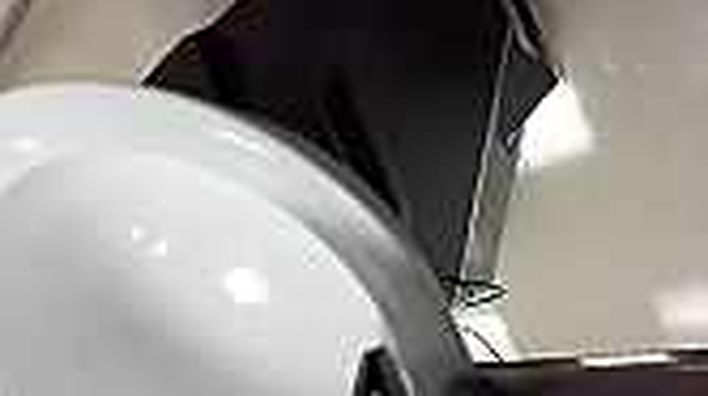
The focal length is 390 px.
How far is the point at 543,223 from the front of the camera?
0.717 meters

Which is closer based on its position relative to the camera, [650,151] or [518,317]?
[650,151]

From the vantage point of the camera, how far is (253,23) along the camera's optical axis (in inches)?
23.45

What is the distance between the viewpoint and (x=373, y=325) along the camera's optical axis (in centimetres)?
15.9

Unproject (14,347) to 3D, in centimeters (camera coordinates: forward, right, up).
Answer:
(16.9, -14.9, -6.6)

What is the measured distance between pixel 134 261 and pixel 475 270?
1.350 feet

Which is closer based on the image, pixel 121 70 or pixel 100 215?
pixel 100 215

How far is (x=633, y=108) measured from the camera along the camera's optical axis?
24.00 inches

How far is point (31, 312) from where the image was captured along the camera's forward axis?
17.1cm

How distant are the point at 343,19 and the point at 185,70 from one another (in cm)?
31.5

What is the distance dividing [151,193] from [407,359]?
0.122 m

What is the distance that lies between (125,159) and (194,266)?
56 millimetres

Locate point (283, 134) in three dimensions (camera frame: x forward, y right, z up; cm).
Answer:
(12.5, -2.3, 2.1)

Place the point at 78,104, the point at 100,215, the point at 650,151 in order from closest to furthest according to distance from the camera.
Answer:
1. the point at 78,104
2. the point at 100,215
3. the point at 650,151

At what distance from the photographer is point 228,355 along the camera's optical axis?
7.06 inches

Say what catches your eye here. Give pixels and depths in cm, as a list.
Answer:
- white bowl (181, 261): 17.6 cm

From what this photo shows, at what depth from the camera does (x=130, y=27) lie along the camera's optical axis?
3.462 ft

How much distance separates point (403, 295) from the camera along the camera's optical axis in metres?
0.123
